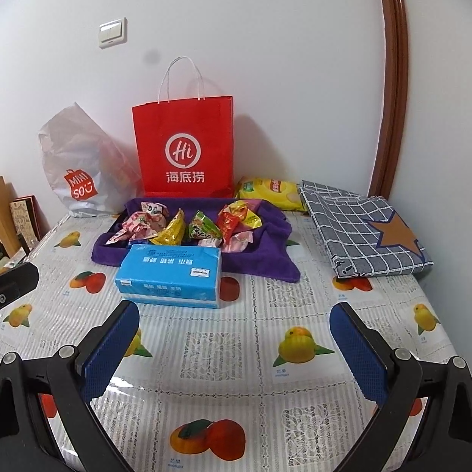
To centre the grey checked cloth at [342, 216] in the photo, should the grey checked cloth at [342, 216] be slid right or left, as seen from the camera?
left
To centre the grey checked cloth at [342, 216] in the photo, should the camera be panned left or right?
right
